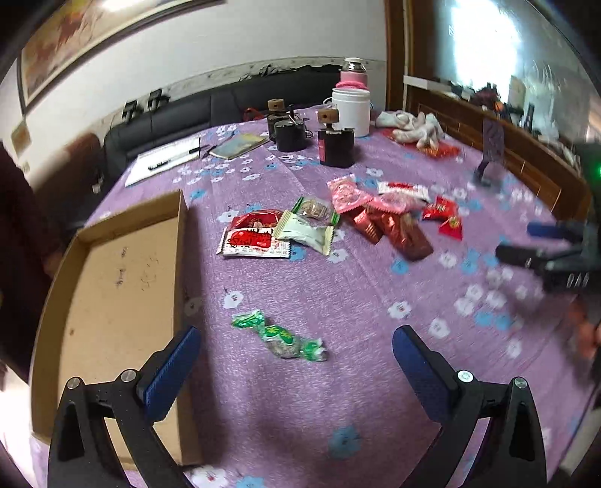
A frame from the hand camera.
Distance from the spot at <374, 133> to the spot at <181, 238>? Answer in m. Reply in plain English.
Taking depth into account, the spot at <181, 238> and the spot at <374, 133> are 0.467 m apart.
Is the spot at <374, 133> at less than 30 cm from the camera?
no
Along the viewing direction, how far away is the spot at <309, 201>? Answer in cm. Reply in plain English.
Along the camera's viewing axis, the spot at <309, 201> is 25.3 cm out.
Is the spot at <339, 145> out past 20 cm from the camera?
yes
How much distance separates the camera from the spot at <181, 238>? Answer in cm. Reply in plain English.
The spot at <181, 238> lies at roughly 22.2 cm from the camera.
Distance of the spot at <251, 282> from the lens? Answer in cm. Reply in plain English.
Measured from the camera, the spot at <251, 282> is 20.7 cm away.
